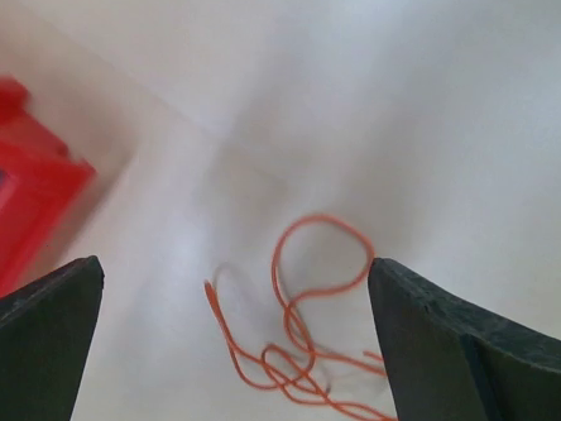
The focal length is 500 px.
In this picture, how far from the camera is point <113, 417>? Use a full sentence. The camera's distance to point <113, 417> comes out to 0.242 m.
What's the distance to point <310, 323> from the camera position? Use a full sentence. From the lens, point <310, 323> is about 0.218 m away.
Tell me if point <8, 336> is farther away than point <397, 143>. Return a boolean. false
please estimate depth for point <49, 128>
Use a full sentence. Point <49, 128> has a depth from the camera of 0.216 m.
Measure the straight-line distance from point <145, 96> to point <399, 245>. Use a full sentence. From point <145, 96> to point <399, 245> it is 0.124 m.
